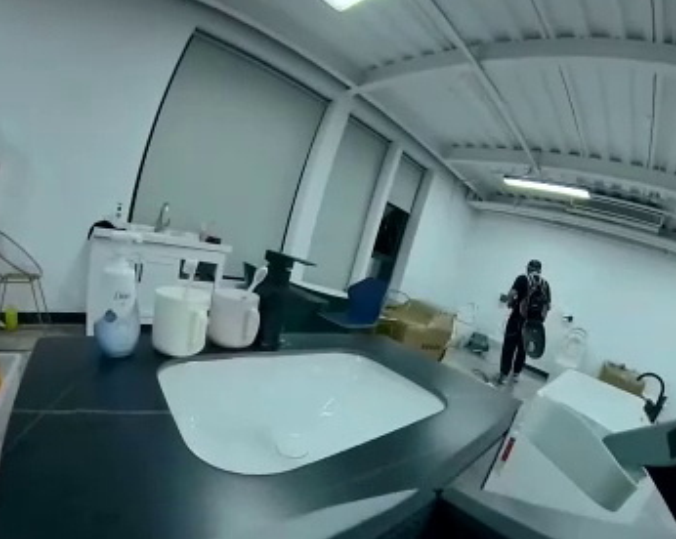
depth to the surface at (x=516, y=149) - 11 feet
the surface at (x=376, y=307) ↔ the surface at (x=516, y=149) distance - 9 feet
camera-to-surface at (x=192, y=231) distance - 9 feet
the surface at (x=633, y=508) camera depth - 2 feet
